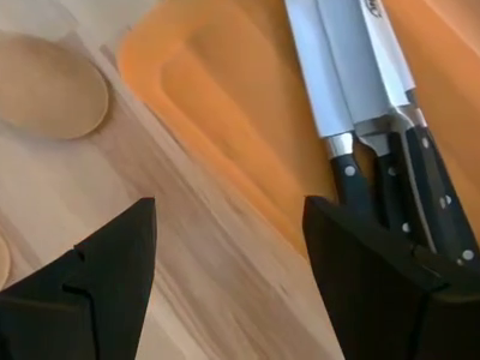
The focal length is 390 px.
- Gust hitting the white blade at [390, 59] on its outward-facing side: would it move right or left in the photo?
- Left
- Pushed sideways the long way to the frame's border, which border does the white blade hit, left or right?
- Left
